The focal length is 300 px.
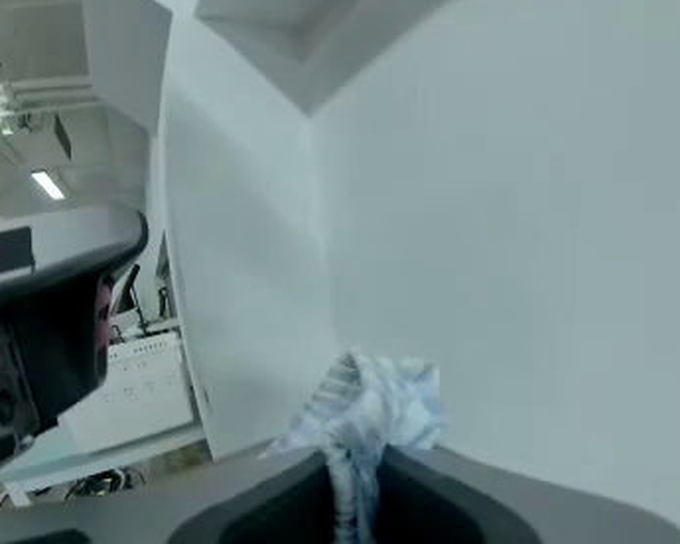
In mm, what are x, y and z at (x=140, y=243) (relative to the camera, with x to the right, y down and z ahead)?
(-104, -17, 142)

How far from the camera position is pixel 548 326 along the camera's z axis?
0.19 m

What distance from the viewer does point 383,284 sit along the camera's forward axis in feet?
1.08

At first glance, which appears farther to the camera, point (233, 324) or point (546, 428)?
point (233, 324)

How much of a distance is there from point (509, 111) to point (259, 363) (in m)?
0.37

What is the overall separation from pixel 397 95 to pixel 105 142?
4.23 meters

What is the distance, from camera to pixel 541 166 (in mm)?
179

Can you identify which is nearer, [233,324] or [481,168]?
[481,168]

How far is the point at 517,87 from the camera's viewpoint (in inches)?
7.15

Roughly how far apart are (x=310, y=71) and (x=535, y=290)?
0.40 meters

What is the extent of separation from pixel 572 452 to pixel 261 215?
1.335ft

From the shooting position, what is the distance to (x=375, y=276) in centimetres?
33.9

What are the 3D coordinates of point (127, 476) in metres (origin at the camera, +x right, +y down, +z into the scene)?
(-1.134, 1.024, 1.165)

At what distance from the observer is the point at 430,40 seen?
23.2cm

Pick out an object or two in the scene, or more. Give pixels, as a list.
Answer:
- cloth [365,405]

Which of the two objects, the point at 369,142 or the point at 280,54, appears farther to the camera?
the point at 280,54

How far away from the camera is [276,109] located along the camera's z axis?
0.39 metres

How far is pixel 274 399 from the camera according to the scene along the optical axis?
361 millimetres
